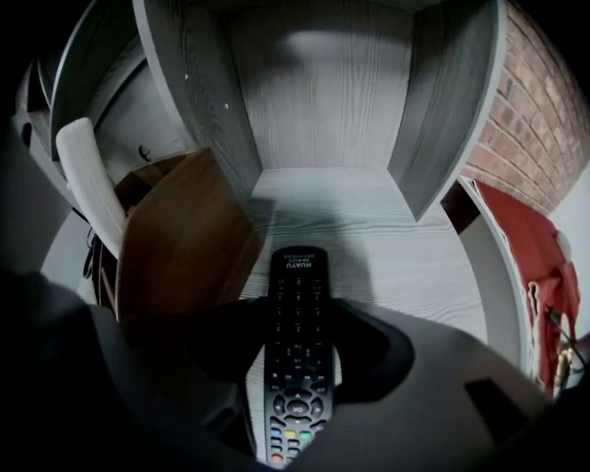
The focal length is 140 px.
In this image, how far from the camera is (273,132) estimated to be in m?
0.201

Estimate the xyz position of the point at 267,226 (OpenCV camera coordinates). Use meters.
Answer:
(-0.041, -0.009, 0.181)

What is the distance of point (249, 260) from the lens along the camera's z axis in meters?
0.138

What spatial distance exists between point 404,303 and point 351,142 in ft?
0.796

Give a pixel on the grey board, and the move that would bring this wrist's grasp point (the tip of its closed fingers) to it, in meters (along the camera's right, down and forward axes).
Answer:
[396, 267], offset (0.113, -0.015, 0.023)

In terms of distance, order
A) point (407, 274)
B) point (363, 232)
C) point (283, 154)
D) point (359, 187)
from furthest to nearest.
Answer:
point (283, 154) → point (359, 187) → point (363, 232) → point (407, 274)

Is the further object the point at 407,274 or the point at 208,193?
the point at 407,274

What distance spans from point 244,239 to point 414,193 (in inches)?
8.81

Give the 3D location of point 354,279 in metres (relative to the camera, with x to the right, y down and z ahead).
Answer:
(0.056, 0.047, 0.130)

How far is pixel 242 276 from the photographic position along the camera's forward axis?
0.130 m

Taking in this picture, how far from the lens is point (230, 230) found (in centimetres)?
10.3

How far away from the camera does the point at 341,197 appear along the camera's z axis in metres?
0.197

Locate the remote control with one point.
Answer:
(297, 273)

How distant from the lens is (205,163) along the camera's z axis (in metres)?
0.068

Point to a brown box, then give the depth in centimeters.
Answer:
(175, 240), 6.0 centimeters

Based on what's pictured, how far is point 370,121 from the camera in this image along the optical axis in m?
0.167

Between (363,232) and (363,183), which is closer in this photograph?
(363,232)

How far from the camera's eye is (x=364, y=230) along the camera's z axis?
161 millimetres

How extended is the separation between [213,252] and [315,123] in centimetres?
22.6

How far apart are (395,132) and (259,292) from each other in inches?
12.00
